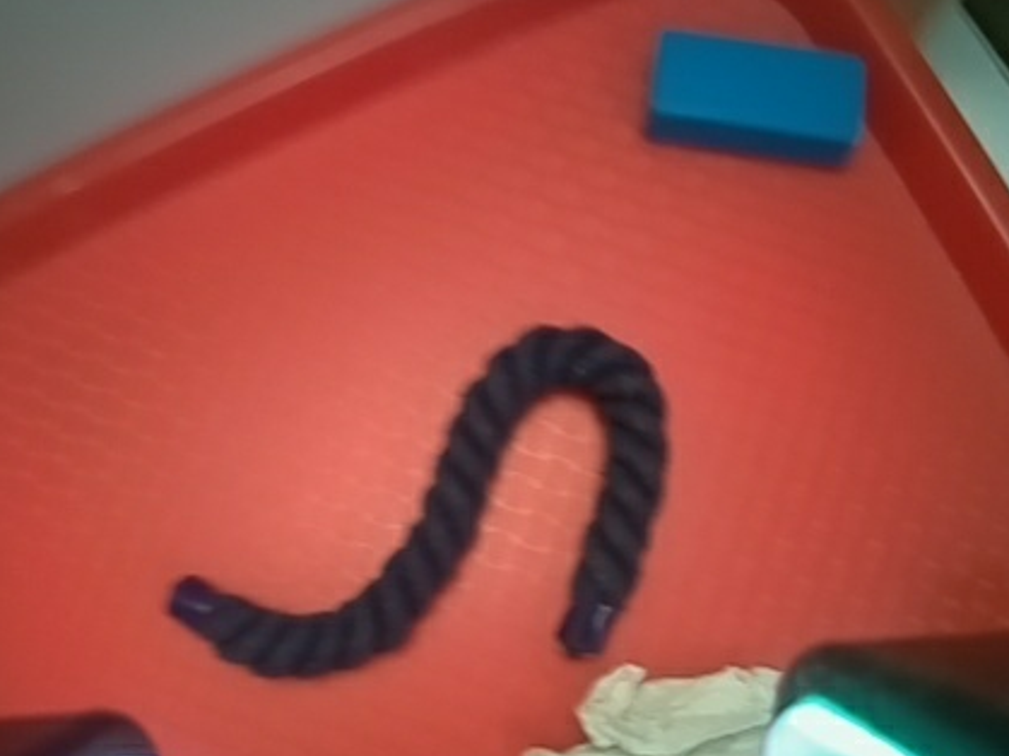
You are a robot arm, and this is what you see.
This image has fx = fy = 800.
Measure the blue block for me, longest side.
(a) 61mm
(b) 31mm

(a)

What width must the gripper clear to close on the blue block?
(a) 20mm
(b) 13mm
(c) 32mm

(c)

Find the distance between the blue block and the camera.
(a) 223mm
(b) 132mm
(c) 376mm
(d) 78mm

(a)

